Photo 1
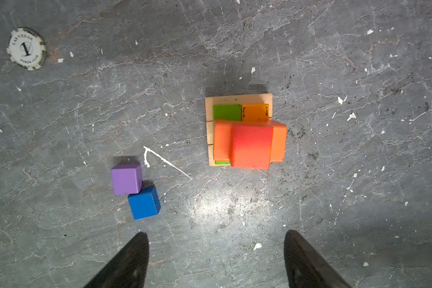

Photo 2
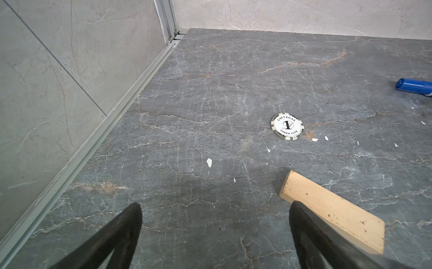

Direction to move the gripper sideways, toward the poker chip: right.
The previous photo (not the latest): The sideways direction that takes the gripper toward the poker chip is left.
